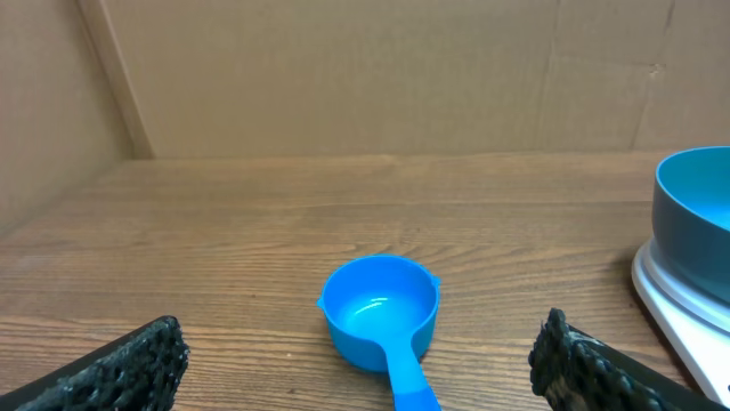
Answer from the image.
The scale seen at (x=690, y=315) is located 29.3 centimetres from the end effector's fingertips.
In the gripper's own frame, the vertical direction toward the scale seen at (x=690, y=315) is down.
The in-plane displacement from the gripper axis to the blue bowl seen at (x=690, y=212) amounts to 21.4 centimetres to the right and 3.8 centimetres down.
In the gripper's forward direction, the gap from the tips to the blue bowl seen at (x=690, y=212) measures 14.5 centimetres.
